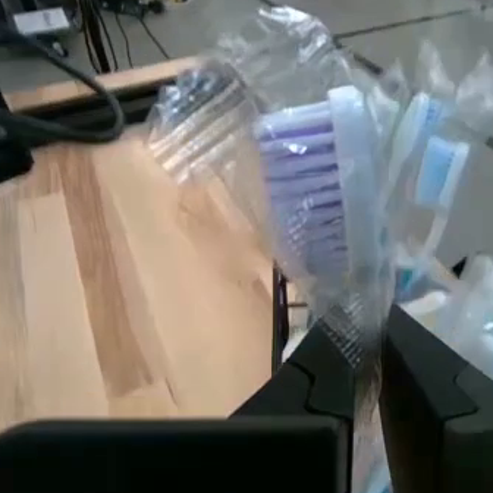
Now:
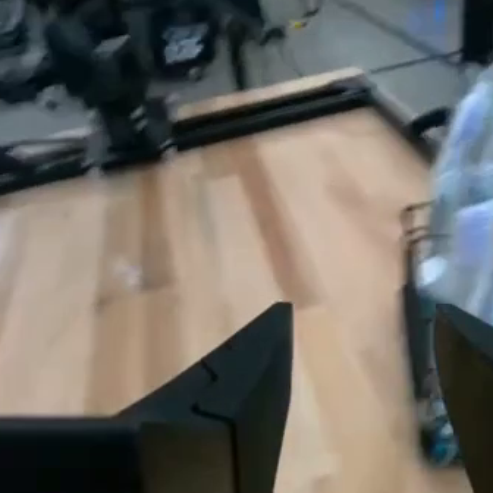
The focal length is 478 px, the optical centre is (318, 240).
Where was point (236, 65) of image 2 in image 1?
[96, 45]
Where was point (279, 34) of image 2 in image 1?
[157, 8]
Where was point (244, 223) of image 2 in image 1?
[62, 263]
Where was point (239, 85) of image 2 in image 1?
[103, 66]
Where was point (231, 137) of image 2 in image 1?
[58, 139]
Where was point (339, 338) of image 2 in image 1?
hidden
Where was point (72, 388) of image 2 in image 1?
out of view
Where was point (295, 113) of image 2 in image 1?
[143, 108]
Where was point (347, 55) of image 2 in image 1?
[231, 33]
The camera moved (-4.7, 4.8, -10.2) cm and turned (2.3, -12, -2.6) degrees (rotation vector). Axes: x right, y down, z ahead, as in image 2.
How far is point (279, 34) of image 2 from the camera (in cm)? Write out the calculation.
Match in image 1: (157, 8)
Lens distortion: small
With the camera's turn undone = (157, 8) rotated by (-2.3, 12, 2.6) degrees = (274, 36)
Parallax in x = 274 - 279 = -5 px, too small to triangulate
Depth by eye ≈ 391.4 cm
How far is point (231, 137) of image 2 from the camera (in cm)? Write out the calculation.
Match in image 1: (58, 139)
Lens distortion: small
With the camera's turn undone = (58, 139) rotated by (-2.3, 12, 2.6) degrees = (181, 158)
Parallax in x = 181 - 231 = -50 px
Pixels from centre = 181 - 318 = -137 px
Depth = (focal length × move right - pixels from centre × move ahead) / parallax = (478 × (-4.7) - (-137) × (-10.2)) / (-50) = (-2246.6 - 1397.4) / (-50) = -3644 / (-50) = 72.9 cm
